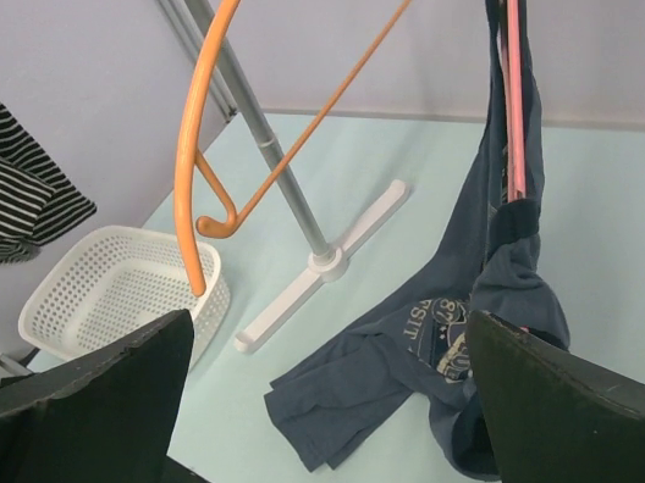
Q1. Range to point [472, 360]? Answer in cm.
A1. 14.2 centimetres

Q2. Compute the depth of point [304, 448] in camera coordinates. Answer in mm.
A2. 552 millimetres

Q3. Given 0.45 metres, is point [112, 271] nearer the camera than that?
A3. No

